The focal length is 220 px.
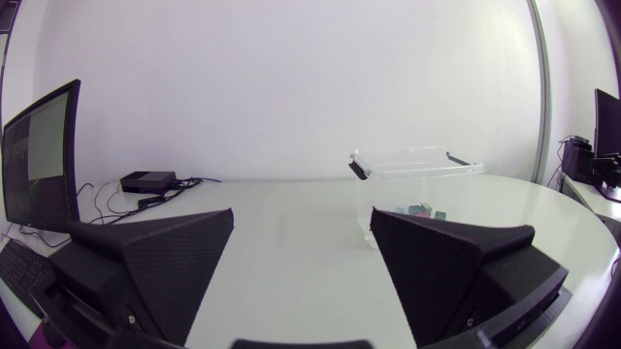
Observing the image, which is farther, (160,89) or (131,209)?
(160,89)

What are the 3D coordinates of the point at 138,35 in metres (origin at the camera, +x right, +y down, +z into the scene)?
(-0.743, -0.560, 0.677)

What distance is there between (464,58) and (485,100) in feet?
0.737

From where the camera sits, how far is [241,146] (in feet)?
2.646

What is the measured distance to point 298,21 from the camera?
68.3 cm

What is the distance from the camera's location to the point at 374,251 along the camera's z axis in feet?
1.329

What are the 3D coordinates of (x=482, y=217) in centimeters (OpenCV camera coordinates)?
(51.5, 16.9, 45.1)

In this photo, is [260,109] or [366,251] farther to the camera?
[260,109]

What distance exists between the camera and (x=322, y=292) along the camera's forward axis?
0.313 m

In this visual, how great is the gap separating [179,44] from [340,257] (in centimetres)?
91.6

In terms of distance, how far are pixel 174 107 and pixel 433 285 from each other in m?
0.939

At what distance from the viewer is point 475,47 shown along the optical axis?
2.182 feet

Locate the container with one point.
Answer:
(417,166)

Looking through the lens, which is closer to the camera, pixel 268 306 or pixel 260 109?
pixel 268 306

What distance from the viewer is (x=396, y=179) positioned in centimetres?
34.1

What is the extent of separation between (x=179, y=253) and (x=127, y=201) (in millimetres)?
838

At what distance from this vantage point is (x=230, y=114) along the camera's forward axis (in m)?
0.776

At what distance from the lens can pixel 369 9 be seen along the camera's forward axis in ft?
2.163
